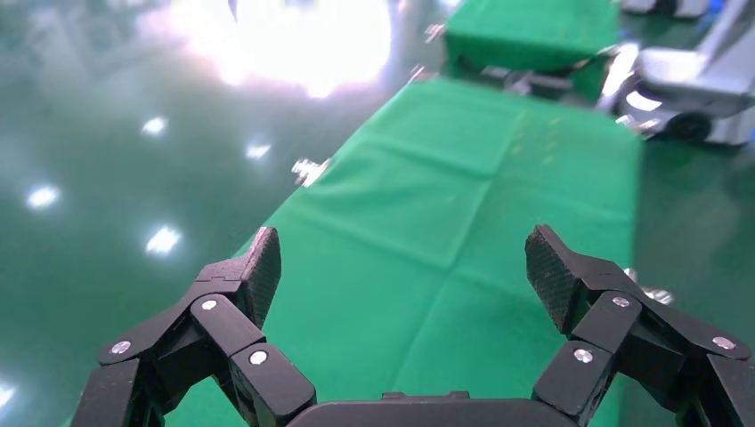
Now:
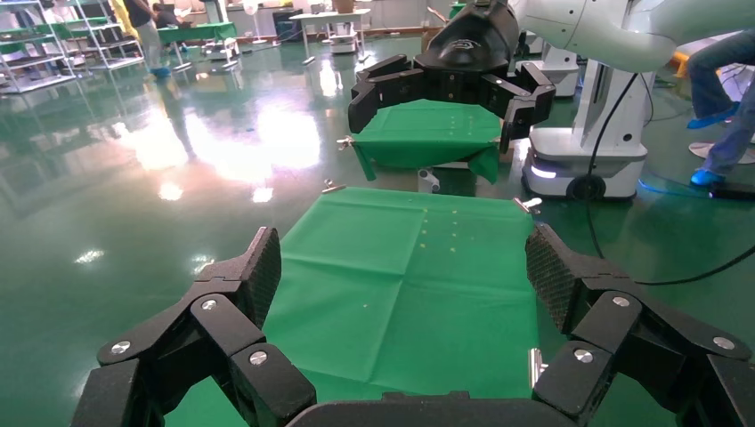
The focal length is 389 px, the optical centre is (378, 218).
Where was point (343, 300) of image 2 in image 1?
[428, 190]
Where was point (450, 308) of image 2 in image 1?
[541, 217]
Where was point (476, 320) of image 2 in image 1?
[568, 233]
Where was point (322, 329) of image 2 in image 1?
[407, 214]
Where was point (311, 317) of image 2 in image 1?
[395, 200]
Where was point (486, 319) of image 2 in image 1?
[578, 234]
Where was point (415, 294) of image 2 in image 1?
[504, 197]
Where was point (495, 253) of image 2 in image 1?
[593, 171]
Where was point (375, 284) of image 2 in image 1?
[462, 180]
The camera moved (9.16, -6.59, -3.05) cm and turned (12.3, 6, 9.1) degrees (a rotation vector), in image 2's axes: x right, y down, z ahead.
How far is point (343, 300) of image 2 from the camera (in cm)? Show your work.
In image 1: (428, 190)
Lens distortion: small
With the camera's turn undone = (428, 190) rotated by (-12.3, -6, -9.1) degrees = (389, 269)
Shift in x = 389 - 343 = 46 px
Pixels from centre = 389 - 378 = 11 px
Depth = (focal length * move right - pixels from centre * move ahead) / shift = (389 * 9.16 - 11 * (-3.05)) / 46 = (3563.24 - (-33.55)) / 46 = 3596.79 / 46 = 78.2 cm
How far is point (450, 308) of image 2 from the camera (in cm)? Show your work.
In image 1: (541, 217)
Lens distortion: small
With the camera's turn undone = (541, 217) rotated by (-12.3, -6, -9.1) degrees = (502, 278)
Shift in x = 502 - 450 = 52 px
Pixels from centre = 502 - 378 = 124 px
Depth = (focal length * move right - pixels from centre * move ahead) / shift = (389 * 9.16 - 124 * (-3.05)) / 52 = (3563.24 - (-378.2)) / 52 = 3941.44 / 52 = 75.8 cm
